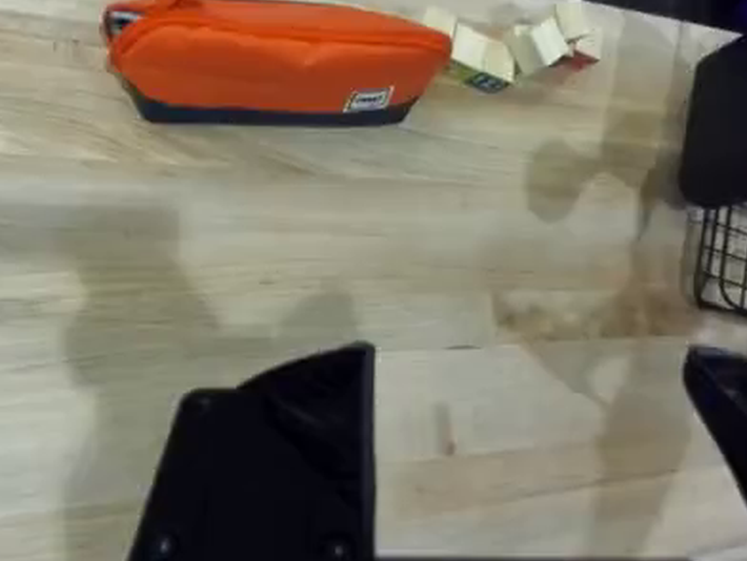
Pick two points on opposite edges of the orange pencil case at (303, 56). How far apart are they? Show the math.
True size ≈ 22.6 cm
Endpoints: (108, 51), (447, 60)
Size in the image = √((447 - 108)² + (60 - 51)²) = 339 px
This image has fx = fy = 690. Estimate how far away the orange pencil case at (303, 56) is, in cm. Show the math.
Depth = focal length · true size / size in the image = 690 · 22.6 / 339 = 46.0 cm
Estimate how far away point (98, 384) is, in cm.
46.4
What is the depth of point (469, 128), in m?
0.594
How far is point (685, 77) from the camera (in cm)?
70.8
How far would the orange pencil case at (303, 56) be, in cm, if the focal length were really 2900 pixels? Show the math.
Depth = focal length · true size / size in the image = 2900 · 22.6 / 339 = 193.3 cm
